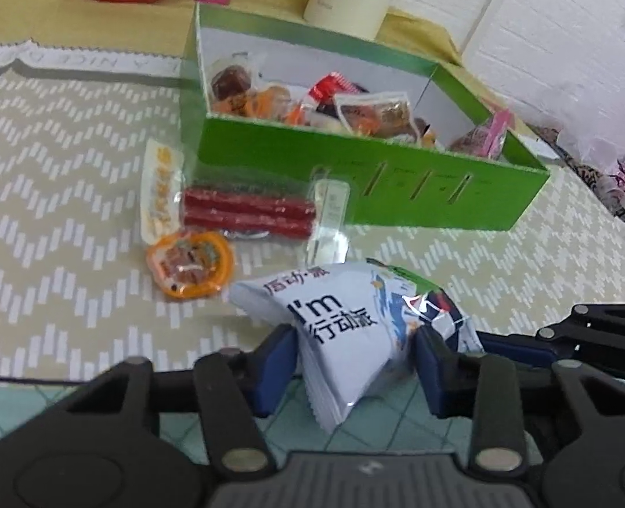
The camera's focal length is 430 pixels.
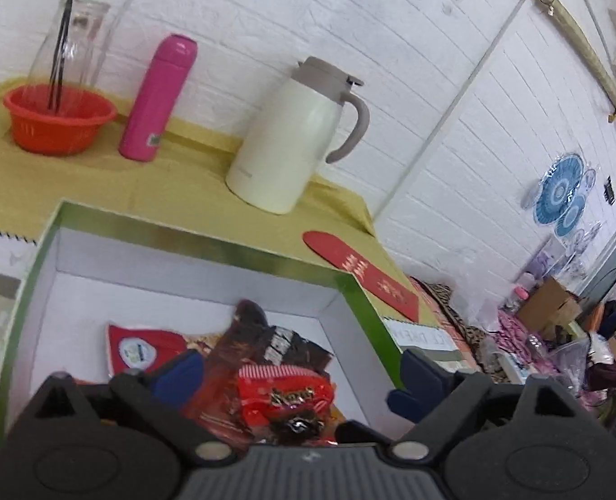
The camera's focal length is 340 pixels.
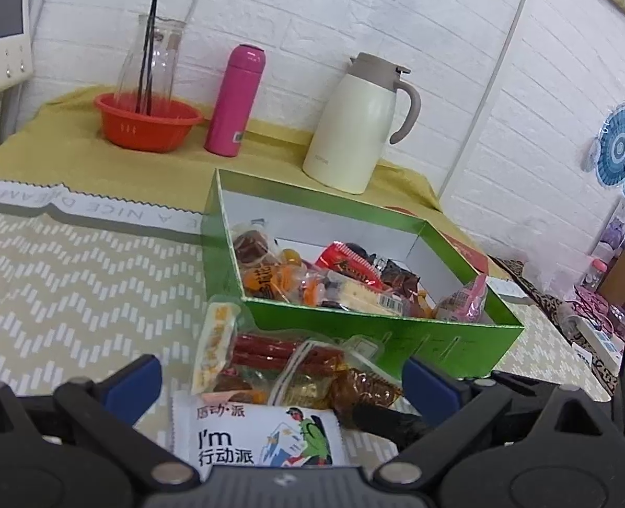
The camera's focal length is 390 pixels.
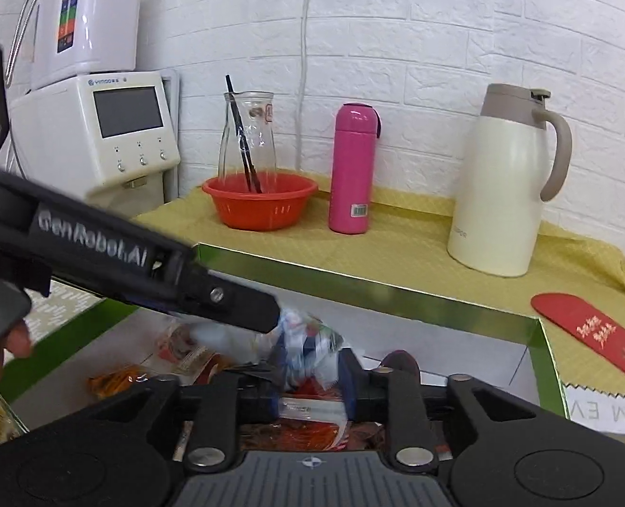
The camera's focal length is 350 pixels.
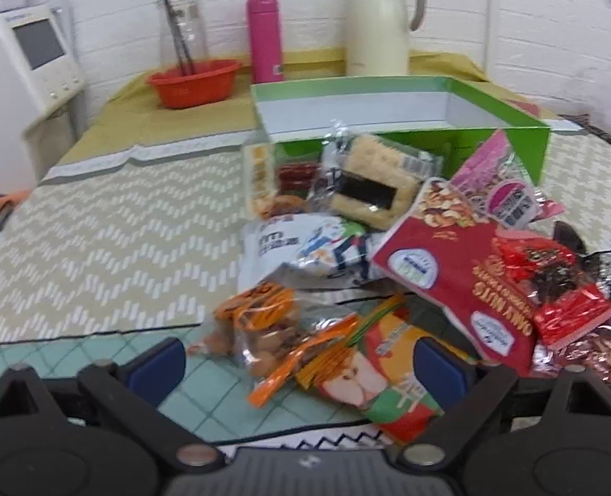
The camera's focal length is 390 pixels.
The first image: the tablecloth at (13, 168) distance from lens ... 9 inches.
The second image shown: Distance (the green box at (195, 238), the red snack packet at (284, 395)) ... 5 inches.
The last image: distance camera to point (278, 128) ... 19 inches.
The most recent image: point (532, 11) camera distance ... 29 inches.
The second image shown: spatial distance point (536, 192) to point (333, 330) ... 39 inches.
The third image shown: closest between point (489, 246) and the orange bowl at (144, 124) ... The orange bowl at (144, 124).
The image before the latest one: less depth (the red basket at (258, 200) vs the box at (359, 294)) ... The box.
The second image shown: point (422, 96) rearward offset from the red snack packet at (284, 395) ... 17 inches.
